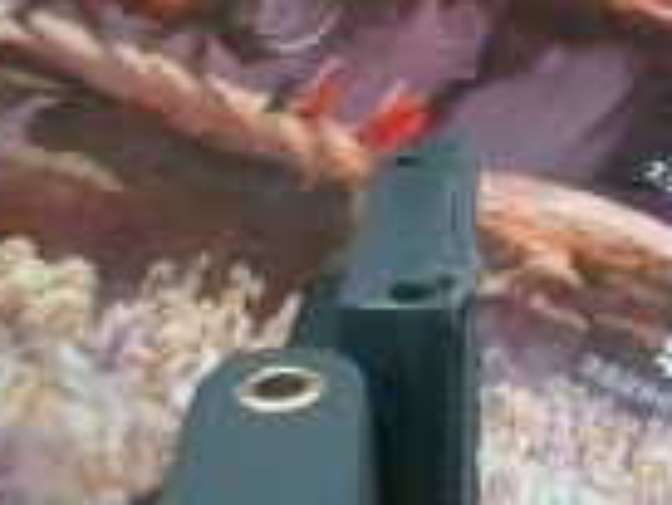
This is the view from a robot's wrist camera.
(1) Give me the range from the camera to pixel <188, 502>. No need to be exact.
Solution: Close to 6 centimetres.
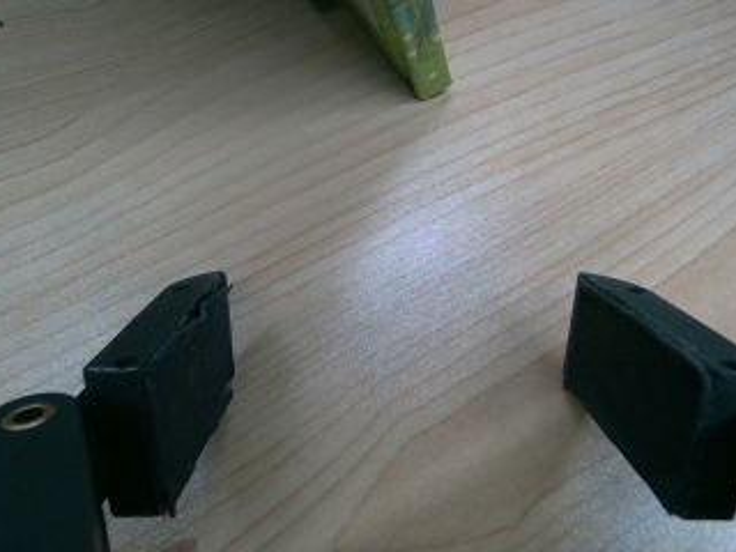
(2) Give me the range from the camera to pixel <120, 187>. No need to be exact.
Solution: Close to 12 centimetres.
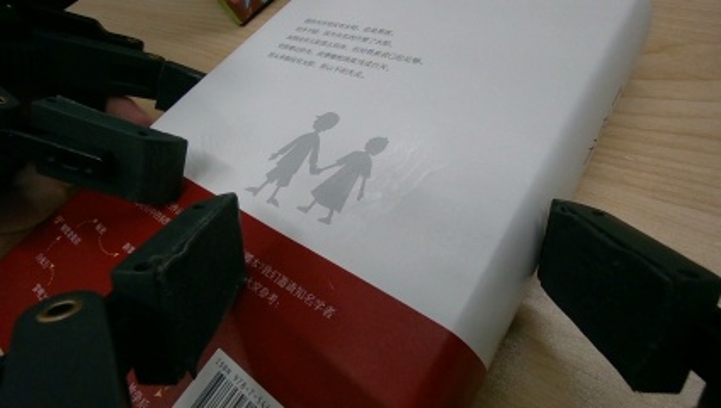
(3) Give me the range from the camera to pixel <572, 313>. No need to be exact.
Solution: Close to 8 centimetres.
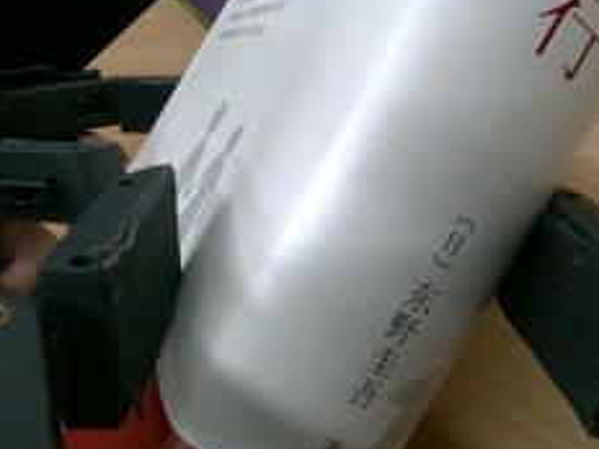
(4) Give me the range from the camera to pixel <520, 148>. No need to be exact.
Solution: Close to 7 centimetres.
